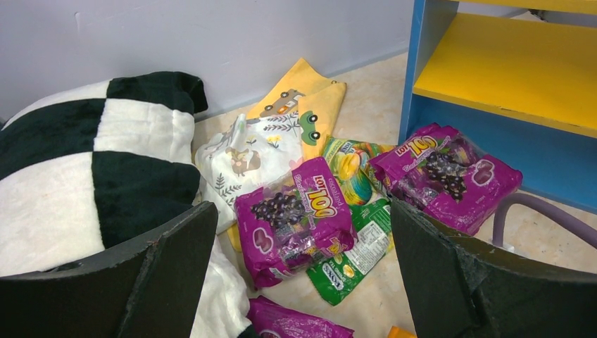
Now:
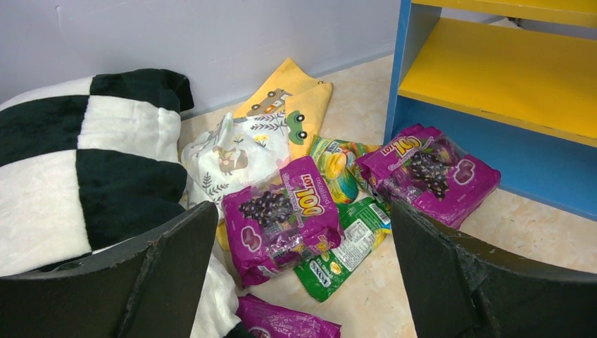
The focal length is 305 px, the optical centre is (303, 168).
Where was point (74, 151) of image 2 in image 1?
[90, 153]
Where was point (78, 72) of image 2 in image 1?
[96, 76]
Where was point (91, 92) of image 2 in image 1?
[108, 95]
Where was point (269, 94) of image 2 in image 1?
[283, 94]
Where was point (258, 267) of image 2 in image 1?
[270, 269]
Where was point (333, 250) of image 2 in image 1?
[346, 252]
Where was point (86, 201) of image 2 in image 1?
[101, 202]
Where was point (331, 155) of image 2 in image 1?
[344, 155]
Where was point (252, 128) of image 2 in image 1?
[265, 129]
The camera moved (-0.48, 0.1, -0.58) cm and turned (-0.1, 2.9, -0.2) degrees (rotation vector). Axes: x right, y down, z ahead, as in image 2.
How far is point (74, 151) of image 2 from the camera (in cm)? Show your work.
In image 1: (90, 153)
Lens distortion: small
Corrected for the turn = (90, 153) rotated by (0.1, -2.9, 0.2) degrees = (66, 151)
Parallax in x = 66 − 74 = -8 px, too small to triangulate
Estimated depth ≈ 37.0 cm
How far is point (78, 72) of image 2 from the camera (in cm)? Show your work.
In image 1: (96, 76)
Lens distortion: small
Corrected for the turn = (96, 76) rotated by (0.1, -2.9, 0.2) degrees = (73, 71)
Parallax in x = 73 − 78 = -5 px, too small to triangulate
Estimated depth ≈ 56.2 cm
